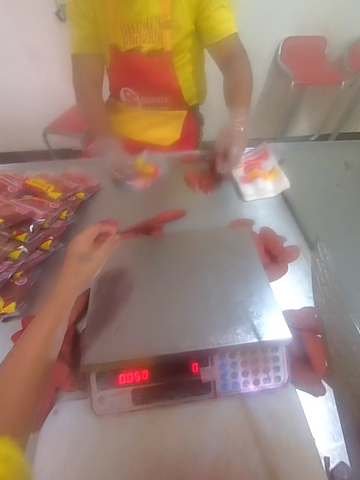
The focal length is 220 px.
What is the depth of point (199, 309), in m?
0.414
